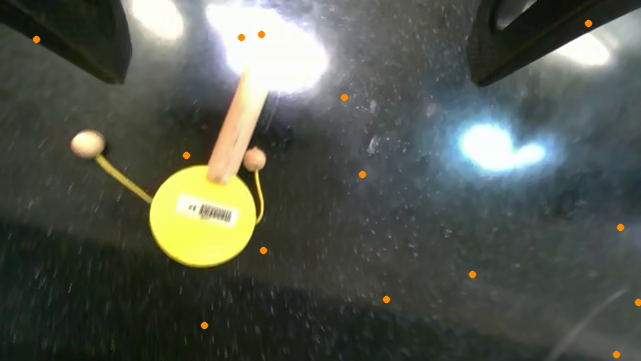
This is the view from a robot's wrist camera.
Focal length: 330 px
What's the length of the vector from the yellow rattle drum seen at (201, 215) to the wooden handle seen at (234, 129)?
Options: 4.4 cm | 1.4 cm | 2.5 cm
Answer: 4.4 cm
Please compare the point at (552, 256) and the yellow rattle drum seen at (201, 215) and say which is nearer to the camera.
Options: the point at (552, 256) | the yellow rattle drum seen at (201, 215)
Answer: the yellow rattle drum seen at (201, 215)
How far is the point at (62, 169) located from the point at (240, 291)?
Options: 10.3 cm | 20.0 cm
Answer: 10.3 cm
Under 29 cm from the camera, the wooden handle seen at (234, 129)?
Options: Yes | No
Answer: Yes
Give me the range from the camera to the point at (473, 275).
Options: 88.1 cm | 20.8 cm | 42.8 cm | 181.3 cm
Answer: 20.8 cm
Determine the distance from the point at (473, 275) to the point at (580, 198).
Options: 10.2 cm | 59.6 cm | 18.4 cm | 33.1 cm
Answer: 10.2 cm
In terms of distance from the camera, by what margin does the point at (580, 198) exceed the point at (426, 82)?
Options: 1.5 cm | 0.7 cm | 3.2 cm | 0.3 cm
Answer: 3.2 cm
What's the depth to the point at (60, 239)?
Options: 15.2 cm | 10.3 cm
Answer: 15.2 cm
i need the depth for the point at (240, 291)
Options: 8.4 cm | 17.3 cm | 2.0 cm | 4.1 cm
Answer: 17.3 cm
